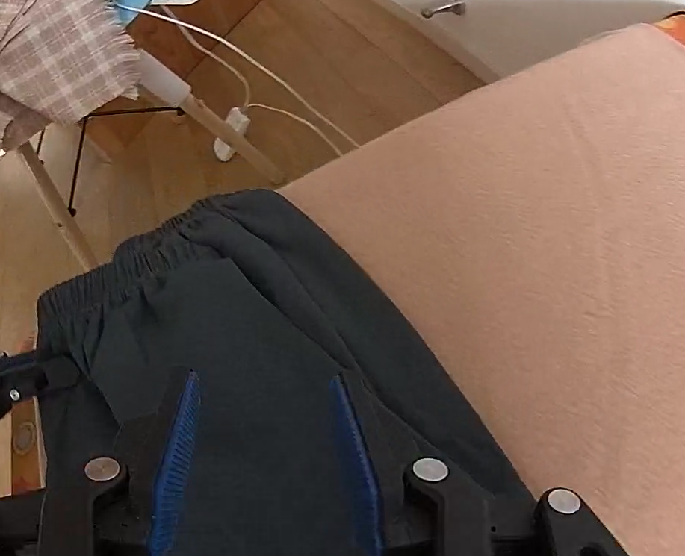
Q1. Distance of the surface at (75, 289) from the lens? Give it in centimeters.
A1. 23.2

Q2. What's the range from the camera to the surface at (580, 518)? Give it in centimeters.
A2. 7.0

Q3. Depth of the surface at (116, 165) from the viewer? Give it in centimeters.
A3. 98.1

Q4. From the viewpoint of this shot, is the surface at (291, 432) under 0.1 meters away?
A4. No.

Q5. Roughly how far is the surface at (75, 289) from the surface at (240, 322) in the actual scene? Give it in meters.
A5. 0.107

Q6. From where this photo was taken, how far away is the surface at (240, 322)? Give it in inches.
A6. 8.2

